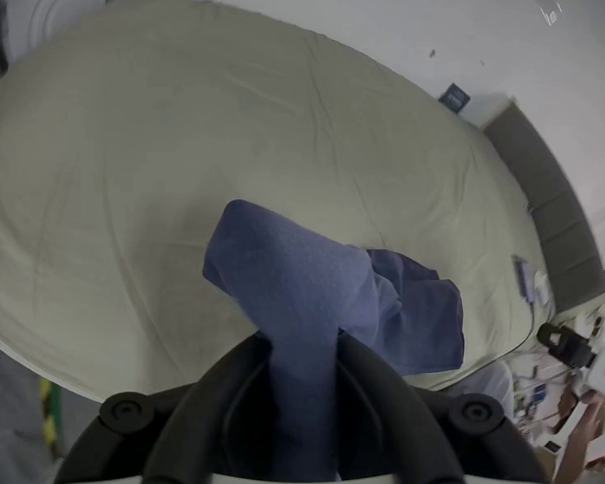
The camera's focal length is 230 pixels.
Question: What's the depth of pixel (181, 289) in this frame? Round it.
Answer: Estimated at 23 cm.

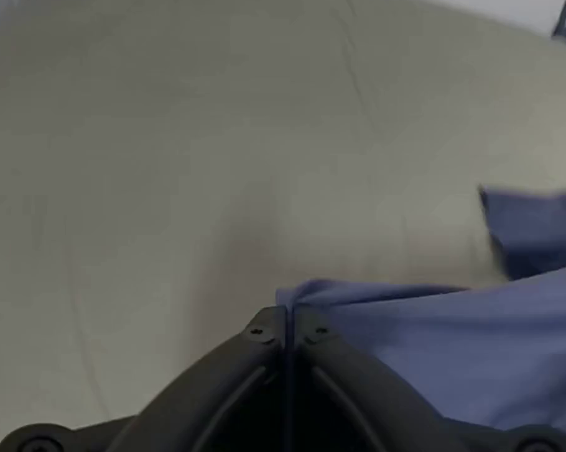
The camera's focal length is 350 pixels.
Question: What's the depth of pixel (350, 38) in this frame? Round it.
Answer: Estimated at 69 cm.

